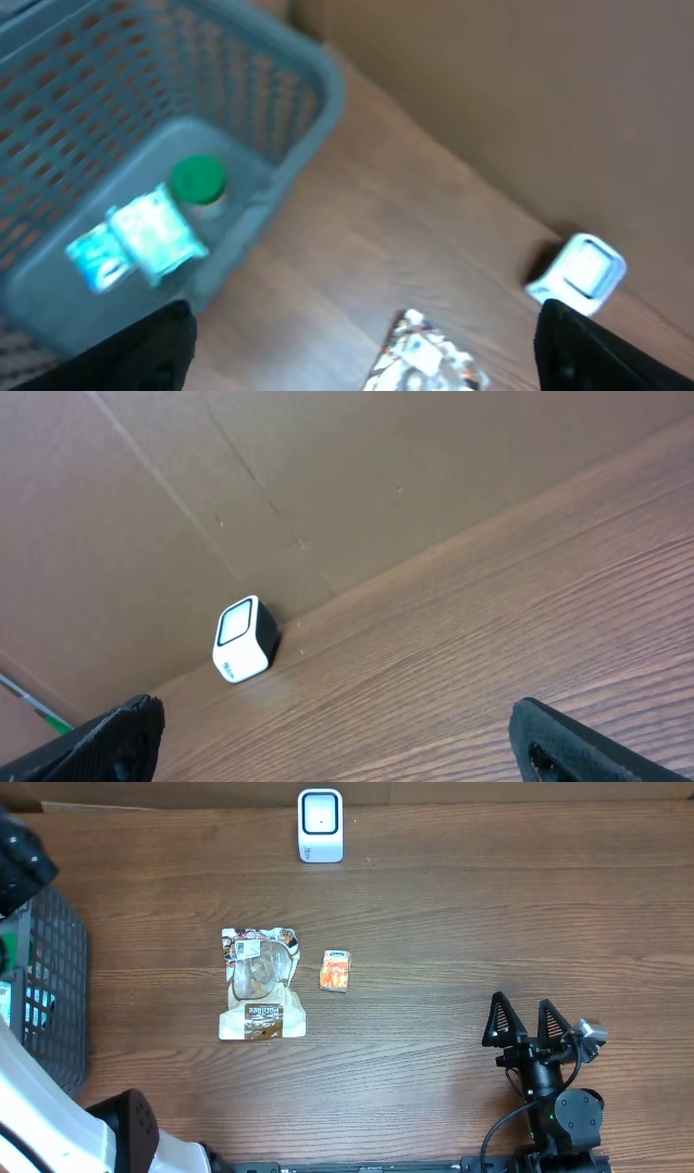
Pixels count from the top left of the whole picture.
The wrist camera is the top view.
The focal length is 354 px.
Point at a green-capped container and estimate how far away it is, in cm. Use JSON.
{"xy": [199, 178], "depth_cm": 45.8}
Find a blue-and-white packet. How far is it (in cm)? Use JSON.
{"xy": [137, 239], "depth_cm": 47.0}
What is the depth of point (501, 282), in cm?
61.8
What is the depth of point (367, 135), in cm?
67.7
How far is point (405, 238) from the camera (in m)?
0.612
